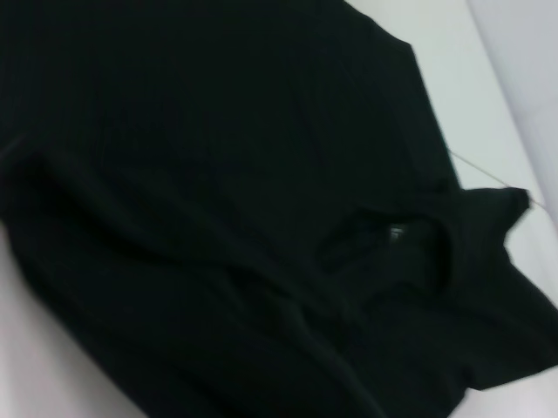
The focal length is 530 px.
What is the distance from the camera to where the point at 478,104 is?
0.792 metres

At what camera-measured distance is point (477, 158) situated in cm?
68.6

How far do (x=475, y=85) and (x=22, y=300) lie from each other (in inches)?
30.68

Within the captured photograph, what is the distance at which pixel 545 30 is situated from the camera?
902mm

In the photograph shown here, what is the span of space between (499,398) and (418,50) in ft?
1.388

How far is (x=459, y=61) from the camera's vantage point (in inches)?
31.77

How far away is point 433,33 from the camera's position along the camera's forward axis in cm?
75.6

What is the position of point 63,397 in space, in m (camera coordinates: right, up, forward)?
(-0.074, -0.066, 0.189)

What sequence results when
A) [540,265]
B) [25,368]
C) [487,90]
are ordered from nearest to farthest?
[25,368]
[540,265]
[487,90]

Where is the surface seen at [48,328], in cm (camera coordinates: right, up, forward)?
(-8.1, -4.3, 19.4)

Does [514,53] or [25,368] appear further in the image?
[514,53]

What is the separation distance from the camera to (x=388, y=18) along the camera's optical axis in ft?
2.063

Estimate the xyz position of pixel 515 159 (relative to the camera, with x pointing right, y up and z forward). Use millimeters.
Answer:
(379, 81, 838)

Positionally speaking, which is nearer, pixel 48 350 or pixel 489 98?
pixel 48 350

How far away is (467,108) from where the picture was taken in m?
0.745

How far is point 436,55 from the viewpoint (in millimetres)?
725

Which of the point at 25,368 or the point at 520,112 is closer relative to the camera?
the point at 25,368

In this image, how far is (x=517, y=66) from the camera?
928 mm

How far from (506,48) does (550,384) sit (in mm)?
612

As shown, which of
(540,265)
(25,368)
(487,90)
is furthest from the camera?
(487,90)

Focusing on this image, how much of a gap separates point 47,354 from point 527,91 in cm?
92.3

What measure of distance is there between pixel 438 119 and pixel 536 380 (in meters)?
0.303

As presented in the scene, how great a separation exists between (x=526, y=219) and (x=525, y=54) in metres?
0.337
